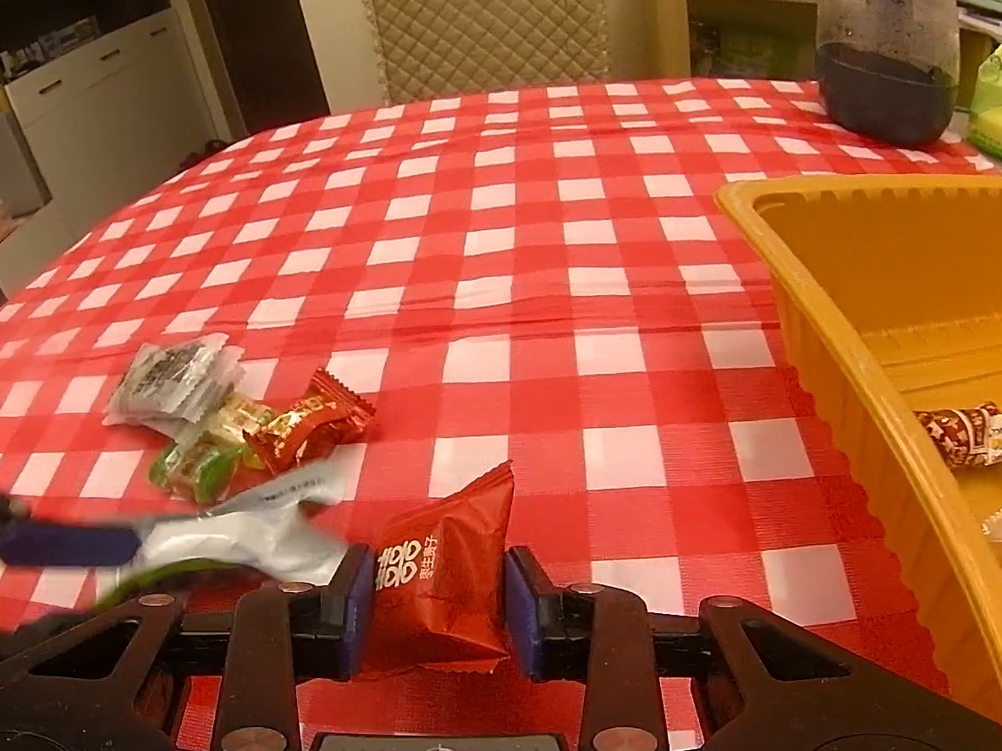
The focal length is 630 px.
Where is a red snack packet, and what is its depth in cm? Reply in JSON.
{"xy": [329, 417], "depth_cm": 23.7}
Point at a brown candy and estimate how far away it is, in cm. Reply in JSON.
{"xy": [969, 436], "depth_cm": 16.3}
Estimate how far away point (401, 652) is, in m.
0.125
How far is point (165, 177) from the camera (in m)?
2.547
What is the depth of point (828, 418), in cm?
19.6
